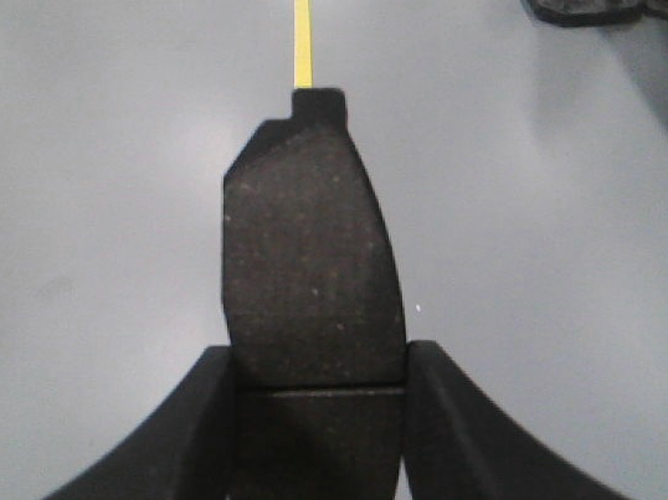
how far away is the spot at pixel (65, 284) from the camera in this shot Roughly 139.7 centimetres.
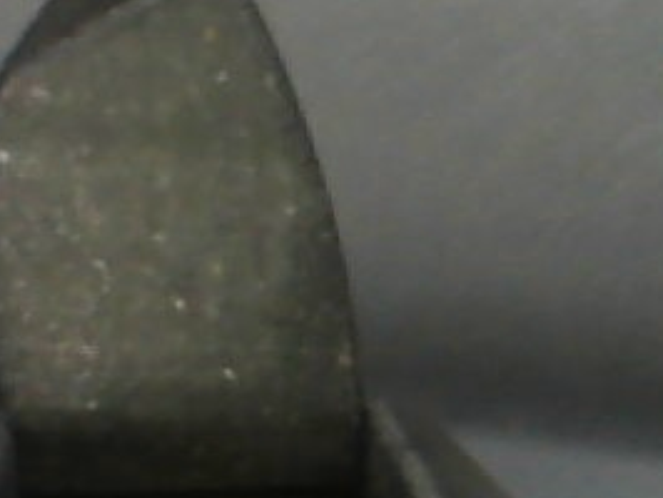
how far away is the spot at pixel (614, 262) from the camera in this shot Roughly 44.4 centimetres.
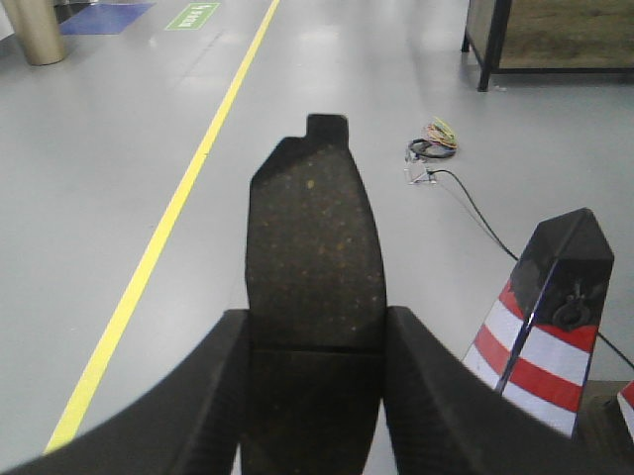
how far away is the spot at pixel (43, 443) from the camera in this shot Roughly 114.4 centimetres.
